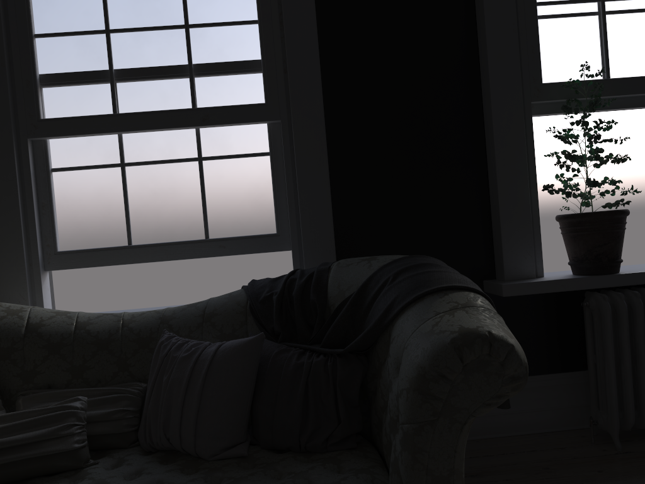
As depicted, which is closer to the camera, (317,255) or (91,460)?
(91,460)

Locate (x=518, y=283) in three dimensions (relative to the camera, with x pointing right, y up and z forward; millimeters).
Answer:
(1043, -160, 2968)

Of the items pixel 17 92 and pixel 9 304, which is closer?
pixel 9 304

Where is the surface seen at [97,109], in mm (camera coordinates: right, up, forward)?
(-1227, 783, 3043)

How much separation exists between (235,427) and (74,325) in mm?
985

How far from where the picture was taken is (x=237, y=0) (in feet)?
10.1

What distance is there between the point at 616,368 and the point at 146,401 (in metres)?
2.43

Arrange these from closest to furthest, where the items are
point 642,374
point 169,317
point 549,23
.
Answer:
point 169,317 < point 642,374 < point 549,23

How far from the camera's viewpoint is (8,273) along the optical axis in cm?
298

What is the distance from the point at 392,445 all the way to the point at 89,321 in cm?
155

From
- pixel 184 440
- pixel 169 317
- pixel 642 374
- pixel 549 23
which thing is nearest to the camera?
pixel 184 440

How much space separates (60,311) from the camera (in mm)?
2652

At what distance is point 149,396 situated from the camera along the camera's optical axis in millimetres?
2245

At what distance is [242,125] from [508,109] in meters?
1.49

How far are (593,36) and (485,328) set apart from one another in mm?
2416

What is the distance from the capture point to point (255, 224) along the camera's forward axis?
3.16 meters

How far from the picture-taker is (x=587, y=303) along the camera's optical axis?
301cm

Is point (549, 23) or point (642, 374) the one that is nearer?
point (642, 374)

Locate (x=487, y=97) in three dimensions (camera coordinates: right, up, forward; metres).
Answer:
(0.93, 0.88, 3.15)

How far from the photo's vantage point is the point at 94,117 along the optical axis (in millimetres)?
3022

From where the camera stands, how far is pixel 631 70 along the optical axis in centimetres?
319

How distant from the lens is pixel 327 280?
2.45m

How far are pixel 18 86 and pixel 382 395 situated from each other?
252 cm
